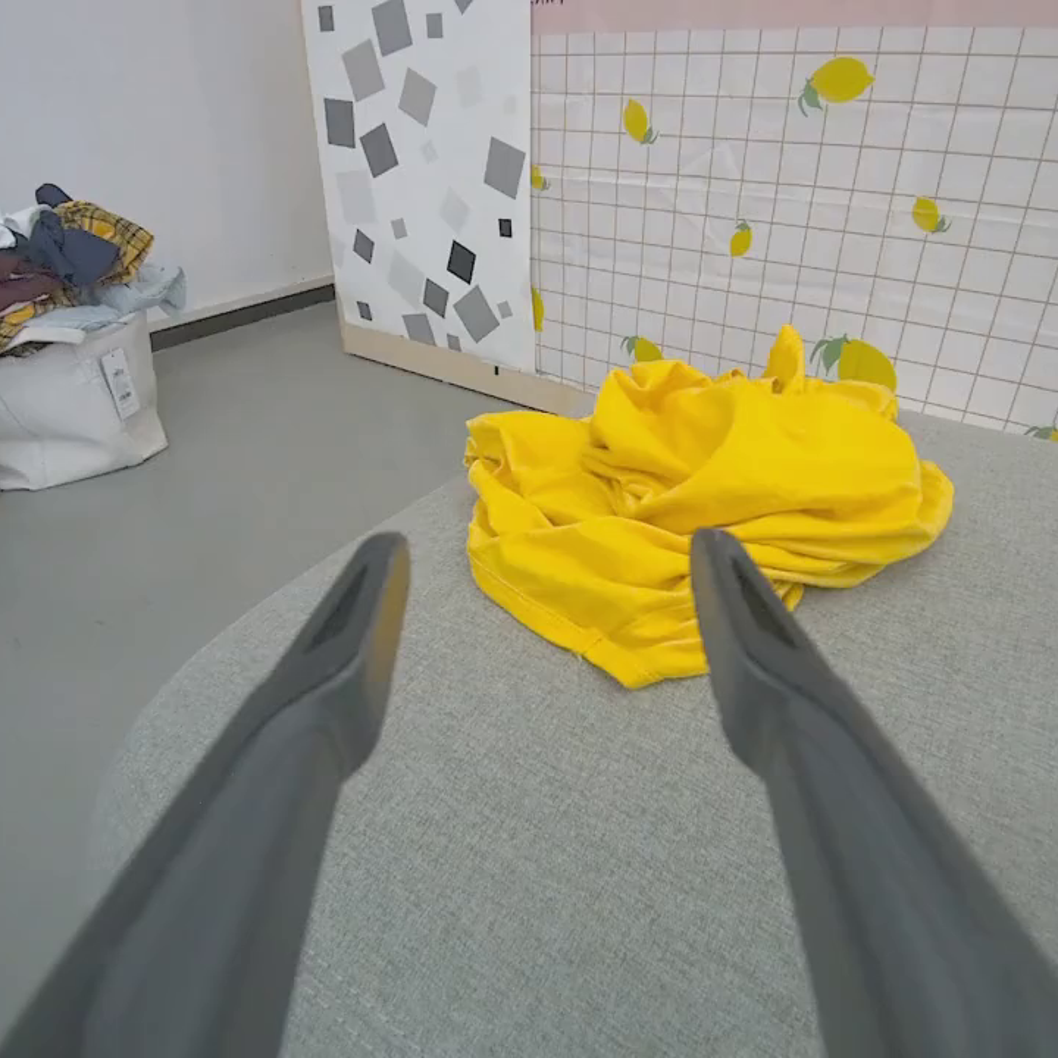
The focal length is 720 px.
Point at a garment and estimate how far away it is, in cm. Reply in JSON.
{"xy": [767, 457], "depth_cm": 31.4}
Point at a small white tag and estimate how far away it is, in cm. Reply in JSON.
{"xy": [115, 365], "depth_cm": 119.6}
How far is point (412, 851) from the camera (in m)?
0.237
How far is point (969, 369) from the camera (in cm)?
91.0
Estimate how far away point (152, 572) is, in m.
1.028
